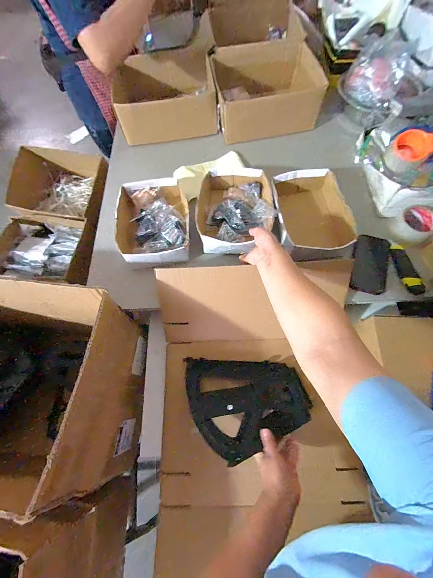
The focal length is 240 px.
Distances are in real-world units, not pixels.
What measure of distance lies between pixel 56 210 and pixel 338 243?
3.331 ft

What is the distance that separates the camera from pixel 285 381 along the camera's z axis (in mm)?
552

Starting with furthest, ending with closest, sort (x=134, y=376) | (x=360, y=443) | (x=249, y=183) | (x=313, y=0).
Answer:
1. (x=313, y=0)
2. (x=249, y=183)
3. (x=134, y=376)
4. (x=360, y=443)

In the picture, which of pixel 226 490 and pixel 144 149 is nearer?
pixel 226 490

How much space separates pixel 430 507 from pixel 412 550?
3.5 cm

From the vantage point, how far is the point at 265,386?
0.553 metres

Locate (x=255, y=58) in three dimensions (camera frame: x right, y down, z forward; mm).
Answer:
(137, -796, 873)

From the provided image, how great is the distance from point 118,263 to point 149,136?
1.490 ft

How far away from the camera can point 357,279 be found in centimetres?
62.9

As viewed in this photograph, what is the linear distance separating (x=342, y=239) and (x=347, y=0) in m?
1.007

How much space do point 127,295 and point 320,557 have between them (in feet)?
2.163

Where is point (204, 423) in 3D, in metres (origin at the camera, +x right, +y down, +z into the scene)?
(-0.025, 0.292, 0.505)

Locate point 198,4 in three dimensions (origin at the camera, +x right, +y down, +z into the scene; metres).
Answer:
(-0.070, -1.128, 1.017)

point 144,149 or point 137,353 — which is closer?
point 137,353

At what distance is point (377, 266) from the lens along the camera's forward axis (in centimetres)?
61.1

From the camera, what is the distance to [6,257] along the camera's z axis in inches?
33.35

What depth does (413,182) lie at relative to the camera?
606mm

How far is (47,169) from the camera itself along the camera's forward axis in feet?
3.328

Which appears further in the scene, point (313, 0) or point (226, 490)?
point (313, 0)

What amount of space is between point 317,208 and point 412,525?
688 millimetres

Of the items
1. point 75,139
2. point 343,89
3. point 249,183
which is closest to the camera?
point 249,183

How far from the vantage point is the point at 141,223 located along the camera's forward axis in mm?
660

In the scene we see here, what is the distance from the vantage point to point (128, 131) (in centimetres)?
80.1
